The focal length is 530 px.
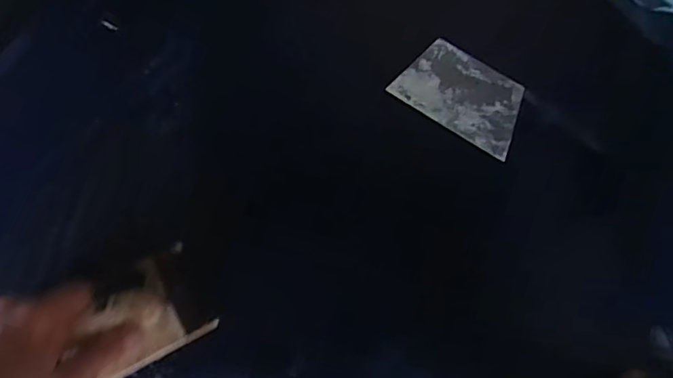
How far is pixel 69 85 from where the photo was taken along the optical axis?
1.771ft

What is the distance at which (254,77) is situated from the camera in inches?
23.54

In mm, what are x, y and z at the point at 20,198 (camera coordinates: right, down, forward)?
(-292, 8, 491)

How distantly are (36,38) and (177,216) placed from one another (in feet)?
0.799

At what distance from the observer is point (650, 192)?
590 mm

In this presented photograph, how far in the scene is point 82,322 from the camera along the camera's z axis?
39.4 cm

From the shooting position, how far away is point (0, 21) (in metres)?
0.577

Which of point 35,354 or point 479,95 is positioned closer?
point 35,354

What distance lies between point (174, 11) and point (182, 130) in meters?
0.139

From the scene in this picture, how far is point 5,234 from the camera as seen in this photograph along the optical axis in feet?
1.578

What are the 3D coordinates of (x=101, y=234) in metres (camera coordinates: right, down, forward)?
(-0.219, 0.042, 0.495)

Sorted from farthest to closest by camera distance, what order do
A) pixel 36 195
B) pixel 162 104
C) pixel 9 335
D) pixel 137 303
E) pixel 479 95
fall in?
pixel 479 95 → pixel 162 104 → pixel 36 195 → pixel 137 303 → pixel 9 335

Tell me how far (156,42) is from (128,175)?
154mm

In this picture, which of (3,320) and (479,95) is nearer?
(3,320)

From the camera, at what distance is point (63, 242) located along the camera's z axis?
19.01 inches

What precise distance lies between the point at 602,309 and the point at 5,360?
534 mm

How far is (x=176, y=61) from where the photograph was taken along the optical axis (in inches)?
22.27

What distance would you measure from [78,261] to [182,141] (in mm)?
151

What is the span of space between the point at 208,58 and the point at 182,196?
153 mm

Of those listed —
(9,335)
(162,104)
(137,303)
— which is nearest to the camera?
(9,335)

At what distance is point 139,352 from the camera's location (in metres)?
0.449

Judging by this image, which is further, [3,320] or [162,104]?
[162,104]

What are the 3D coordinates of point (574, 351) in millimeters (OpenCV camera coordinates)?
(234, 159, 521)
